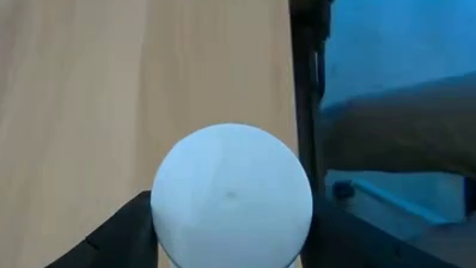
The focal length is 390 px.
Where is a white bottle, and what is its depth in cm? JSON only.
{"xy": [232, 203], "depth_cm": 9.1}
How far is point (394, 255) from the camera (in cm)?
6.8
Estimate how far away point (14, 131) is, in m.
0.249
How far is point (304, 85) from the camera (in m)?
0.317
